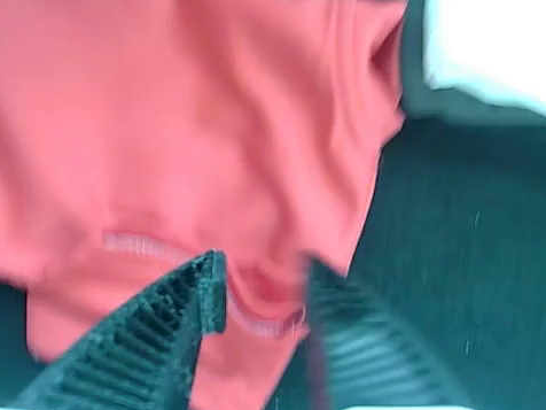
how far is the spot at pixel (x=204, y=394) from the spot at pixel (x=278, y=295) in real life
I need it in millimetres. Roughly 60 mm in a straight line.
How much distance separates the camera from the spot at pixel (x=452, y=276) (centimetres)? About 24.9 cm.
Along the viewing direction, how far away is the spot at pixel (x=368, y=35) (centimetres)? Estimated at 22.1 cm.
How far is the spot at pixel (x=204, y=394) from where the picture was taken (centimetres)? 23.6 cm or so.
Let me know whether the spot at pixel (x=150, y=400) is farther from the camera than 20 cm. no
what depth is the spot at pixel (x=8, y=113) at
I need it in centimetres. Around 20.6 cm.
